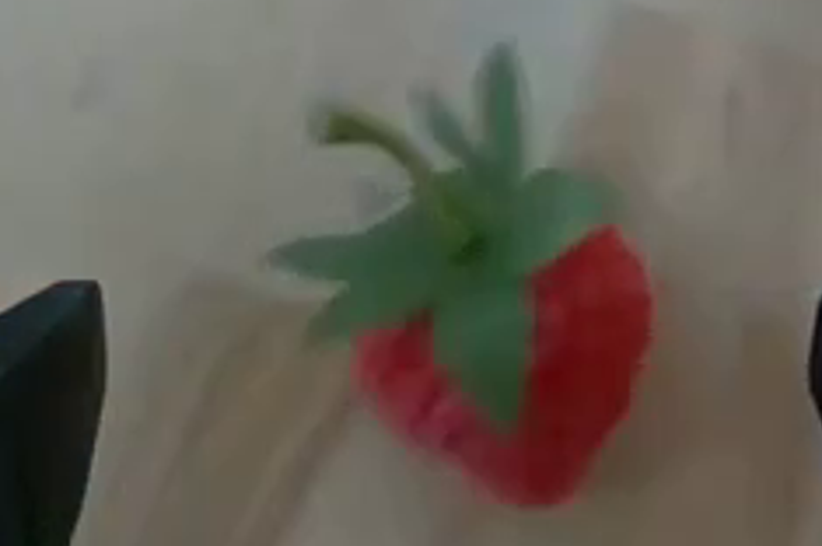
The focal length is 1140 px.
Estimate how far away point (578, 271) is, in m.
0.114
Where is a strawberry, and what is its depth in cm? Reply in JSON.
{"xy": [494, 295], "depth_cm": 10.9}
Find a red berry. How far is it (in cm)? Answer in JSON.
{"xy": [526, 460], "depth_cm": 11.5}
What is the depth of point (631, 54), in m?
0.139
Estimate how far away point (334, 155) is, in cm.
14.3
